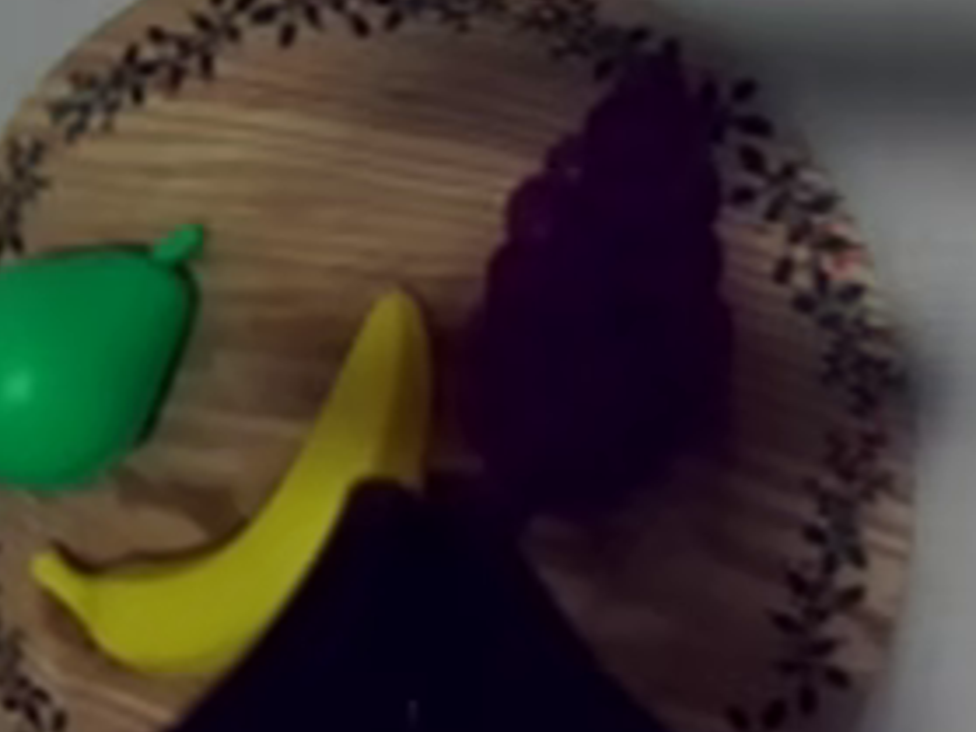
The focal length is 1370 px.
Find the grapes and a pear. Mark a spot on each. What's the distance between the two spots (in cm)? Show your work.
Grapes: pixel (599, 288), depth ≈ 32.7 cm
Pear: pixel (61, 358), depth ≈ 35.9 cm
Difference in the image plane ≈ 14.4 cm
Depth difference = 35.9 − 32.7 = 3.2 cm
Distance = √(difference in the image plane² + depth difference²) = √(14.4² + 3.2²) = 14.8 cm
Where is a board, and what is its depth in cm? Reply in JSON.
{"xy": [299, 8], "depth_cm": 39.4}
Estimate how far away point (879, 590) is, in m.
0.334
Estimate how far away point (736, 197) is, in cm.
35.5
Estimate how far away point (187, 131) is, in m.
0.402
